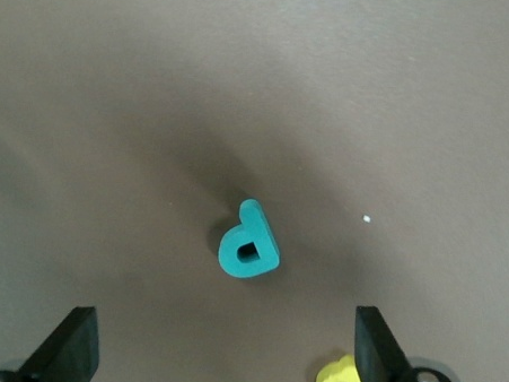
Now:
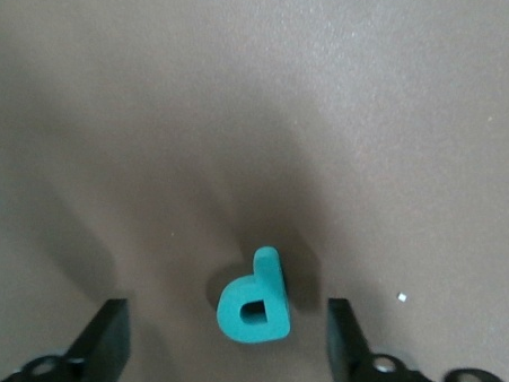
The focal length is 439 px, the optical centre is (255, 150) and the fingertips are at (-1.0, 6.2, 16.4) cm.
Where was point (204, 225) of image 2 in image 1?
[195, 191]
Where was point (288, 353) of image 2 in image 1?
[283, 280]
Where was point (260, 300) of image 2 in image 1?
[250, 242]
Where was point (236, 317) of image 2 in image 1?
[234, 258]
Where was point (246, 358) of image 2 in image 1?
[249, 289]
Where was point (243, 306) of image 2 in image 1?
[238, 249]
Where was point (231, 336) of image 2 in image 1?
[233, 274]
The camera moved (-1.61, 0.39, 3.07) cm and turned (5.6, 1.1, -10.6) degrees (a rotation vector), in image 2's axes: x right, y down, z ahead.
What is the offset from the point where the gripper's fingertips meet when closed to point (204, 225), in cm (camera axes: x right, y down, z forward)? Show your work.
Same point in image 1: (195, 191)
Lens distortion: small
Corrected for the turn = (195, 191) rotated by (-5.6, -1.1, 10.6) degrees = (175, 222)
Parallax in x = 175 - 204 = -29 px
Pixels from centre = 175 - 255 = -80 px
Depth = (focal length · move right - pixels from centre · move ahead) / parallax = (439 · (-1.61) - (-80) · 3.07) / (-29) = (-706.79 - (-245.6)) / (-29) = -461.19 / (-29) = 15.9 cm
Right of the camera = (x - centre x) · depth / focal length = (204 - 255) · 15.9 / 439 = -1.8 cm
Down from the camera = (y - centre y) · depth / focal length = (225 - 150) · 15.9 / 439 = 2.7 cm
From the fingertips = (right, down, depth) - fingertips = (-1.8, 2.7, 15.9) - (-1.0, 6.2, 16.4) = (-0.8, -3.5, -0.5) cm
Between the fingers? no
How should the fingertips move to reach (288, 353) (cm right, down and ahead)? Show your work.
Same point in image 1: (283, 280)
Lens distortion: small
Corrected for the turn = (283, 280) rotated by (-5.6, -1.1, 10.6) degrees = (246, 330)
Parallax in x = 246 - 288 = -42 px
Pixels from centre = 246 - 255 = -9 px
Depth = (focal length · move right - pixels from centre · move ahead) / parallax = (439 · (-1.61) - (-9) · 3.07) / (-42) = (-706.79 - (-27.63)) / (-42) = -679.16 / (-42) = 16.2 cm
Right of the camera = (x - centre x) · depth / focal length = (288 - 255) · 16.2 / 439 = 1.2 cm
Down from the camera = (y - centre y) · depth / focal length = (353 - 150) · 16.2 / 439 = 7.5 cm
From the fingertips = (right, down, depth) - fingertips = (1.2, 7.5, 16.2) - (-1.0, 6.2, 16.4) = (2.2, 1.3, -0.2) cm
Between the fingers? maybe
